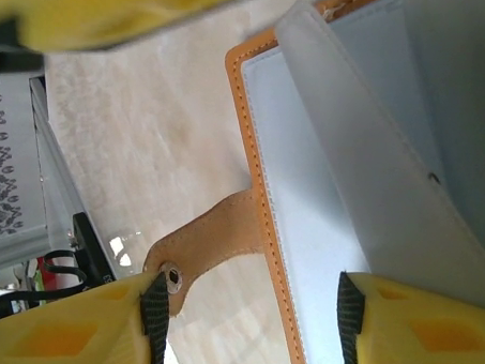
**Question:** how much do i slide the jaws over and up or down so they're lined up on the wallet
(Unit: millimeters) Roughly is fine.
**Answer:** Right 30 millimeters, then up 43 millimeters

